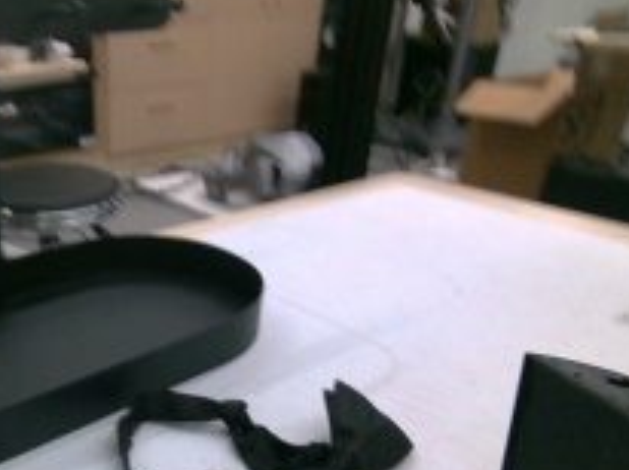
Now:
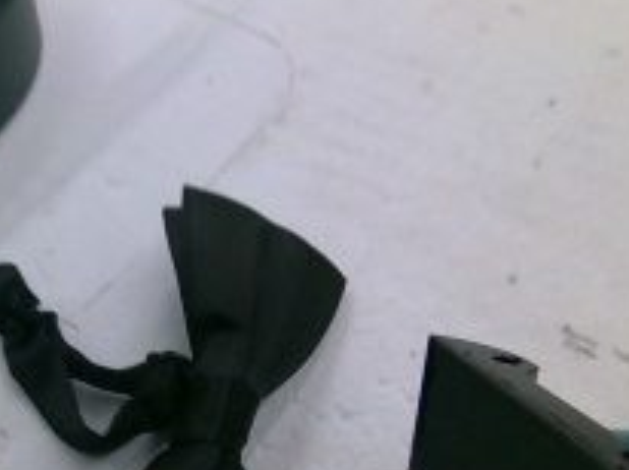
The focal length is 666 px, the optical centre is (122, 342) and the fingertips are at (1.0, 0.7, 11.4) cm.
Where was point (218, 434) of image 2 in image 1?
[343, 467]
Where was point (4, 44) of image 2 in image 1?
[246, 320]
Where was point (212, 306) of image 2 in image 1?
[345, 424]
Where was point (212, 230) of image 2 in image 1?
[348, 399]
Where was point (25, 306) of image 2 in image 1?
[247, 420]
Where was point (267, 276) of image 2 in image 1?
[373, 425]
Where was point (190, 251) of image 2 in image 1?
[336, 405]
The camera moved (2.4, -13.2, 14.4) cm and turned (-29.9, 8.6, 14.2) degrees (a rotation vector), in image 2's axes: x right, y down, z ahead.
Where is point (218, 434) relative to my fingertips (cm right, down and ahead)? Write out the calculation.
Same point in image 1: (343, 467)
Lens distortion: small
Without the rotation = (343, 467) rotated by (29.9, -8.6, -14.2) degrees = (225, 66)
Shift in y = 66 − 434 = -368 px
Pixels from centre = 66 − 342 = -276 px
Depth = (focal length × move down − pixels from centre × move ahead) / shift = (666 × (-13.2) − (-276) × 14.4) / (-368) = (-8791.2 − (-3974.4)) / (-368) = -4816.8 / (-368) = 13.1 cm
Right of the camera = (x − centre x) × depth / focal length = (218 − 122) × 13.1 / 666 = 1.9 cm
Down from the camera = (y − centre y) × depth / focal length = (434 − 342) × 13.1 / 666 = 1.8 cm
From the fingertips = (right, down, depth) − fingertips = (1.9, 1.8, 13.1) − (1.0, 0.7, 11.4) = (0.9, 1.1, 1.7) cm
Would the fingertips close on that exact spot? maybe
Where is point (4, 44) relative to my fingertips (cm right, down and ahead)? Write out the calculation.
Same point in image 1: (246, 320)
Lens distortion: small
Without the rotation = (246, 320) rotated by (29.9, -8.6, -14.2) degrees = (97, -88)
Shift in y = -88 − 44 = -132 px
Pixels from centre = -88 − 342 = -430 px
Depth = (focal length × move down − pixels from centre × move ahead) / shift = (666 × (-13.2) − (-430) × 14.4) / (-132) = (-8791.2 − (-6192)) / (-132) = -2599.2 / (-132) = 19.7 cm
Right of the camera = (x − centre x) × depth / focal length = (4 − 122) × 19.7 / 666 = -3.5 cm
Down from the camera = (y − centre y) × depth / focal length = (44 − 342) × 19.7 / 666 = -8.8 cm
From the fingertips = (right, down, depth) − fingertips = (-3.5, -8.8, 19.7) − (1.0, 0.7, 11.4) = (-4.5, -9.5, 8.3) cm
Would the fingertips close on that exact spot? no
